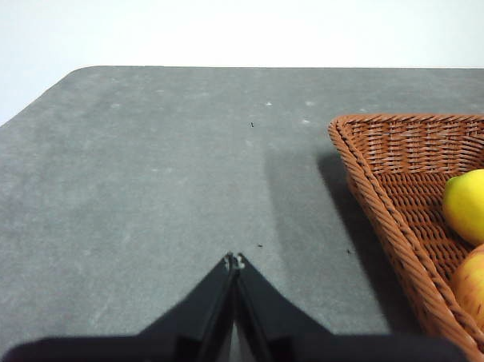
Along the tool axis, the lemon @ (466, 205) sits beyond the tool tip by 14 cm.
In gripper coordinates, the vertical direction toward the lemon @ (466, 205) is down.
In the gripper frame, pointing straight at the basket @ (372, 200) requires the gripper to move down.
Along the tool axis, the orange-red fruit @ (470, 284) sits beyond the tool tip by 6 cm.
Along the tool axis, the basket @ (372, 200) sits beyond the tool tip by 12 cm.
